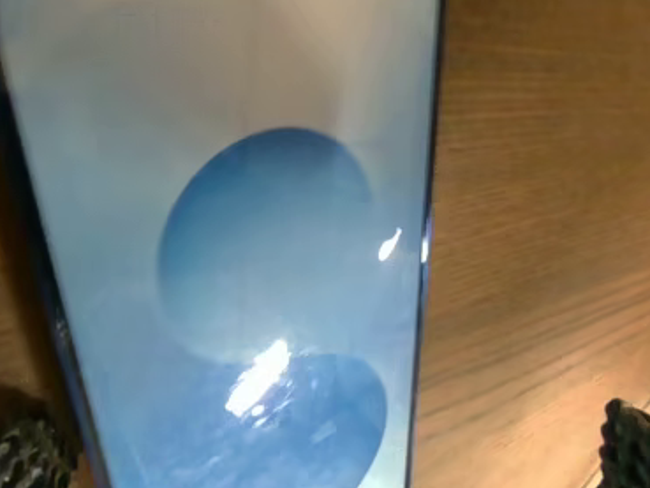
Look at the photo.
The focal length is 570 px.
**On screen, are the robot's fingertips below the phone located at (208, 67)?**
yes

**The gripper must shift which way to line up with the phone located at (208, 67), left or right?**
left

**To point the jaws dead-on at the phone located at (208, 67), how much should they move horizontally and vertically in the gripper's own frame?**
1.8 cm left, then 5.8 cm up

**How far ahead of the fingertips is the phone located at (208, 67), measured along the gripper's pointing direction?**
~1.6 cm

